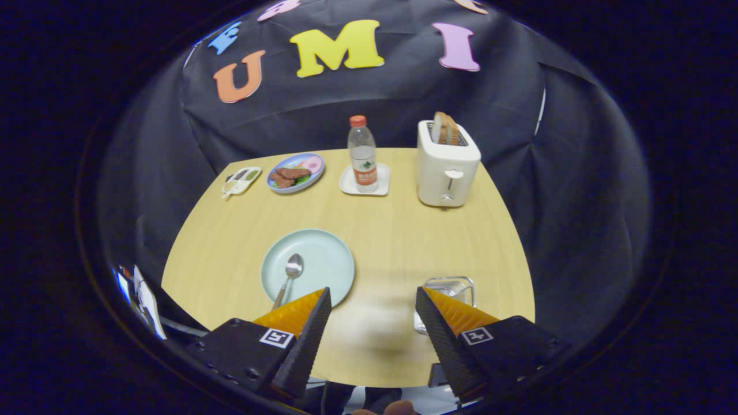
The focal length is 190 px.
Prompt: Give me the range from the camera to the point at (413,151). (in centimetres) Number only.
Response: 64.9

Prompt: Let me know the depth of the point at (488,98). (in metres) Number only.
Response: 0.504

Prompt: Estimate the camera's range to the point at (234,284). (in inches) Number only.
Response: 12.4

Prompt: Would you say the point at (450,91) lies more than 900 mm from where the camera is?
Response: no

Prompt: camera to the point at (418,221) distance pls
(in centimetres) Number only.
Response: 42.1

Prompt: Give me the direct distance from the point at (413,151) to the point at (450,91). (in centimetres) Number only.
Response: 33.3

